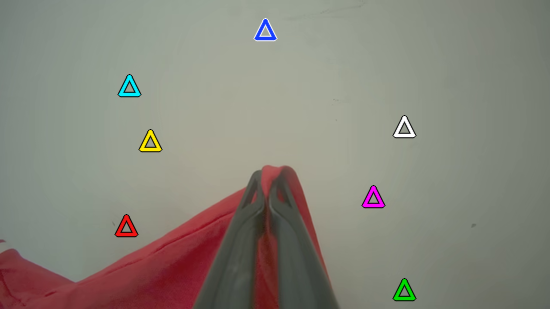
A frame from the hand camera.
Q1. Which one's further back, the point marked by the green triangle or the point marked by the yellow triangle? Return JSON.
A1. {"answer": "point marked by the yellow triangle"}

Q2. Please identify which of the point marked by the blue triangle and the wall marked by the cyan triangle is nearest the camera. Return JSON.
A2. {"answer": "point marked by the blue triangle"}

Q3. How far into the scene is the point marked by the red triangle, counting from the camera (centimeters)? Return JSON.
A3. {"answer_cm": 39.4}

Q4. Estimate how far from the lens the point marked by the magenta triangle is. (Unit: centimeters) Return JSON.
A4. {"answer_cm": 27.9}

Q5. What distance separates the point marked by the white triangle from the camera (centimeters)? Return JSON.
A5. {"answer_cm": 25.8}

